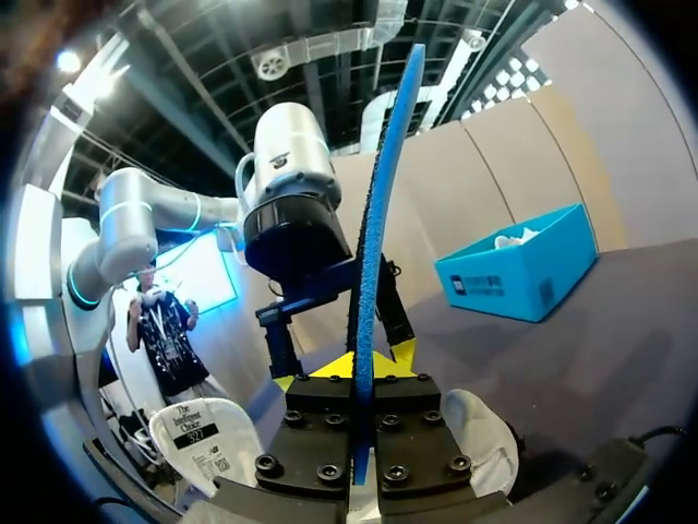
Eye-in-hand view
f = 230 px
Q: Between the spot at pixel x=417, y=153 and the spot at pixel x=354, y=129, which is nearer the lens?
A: spot at pixel x=417, y=153
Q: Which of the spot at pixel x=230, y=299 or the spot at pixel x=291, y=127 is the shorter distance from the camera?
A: spot at pixel x=291, y=127
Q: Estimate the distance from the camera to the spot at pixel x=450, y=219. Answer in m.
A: 1.77
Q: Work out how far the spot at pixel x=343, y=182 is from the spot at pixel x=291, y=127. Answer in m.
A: 1.51
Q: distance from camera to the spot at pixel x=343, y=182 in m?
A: 1.66
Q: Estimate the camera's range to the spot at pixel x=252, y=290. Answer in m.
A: 1.79
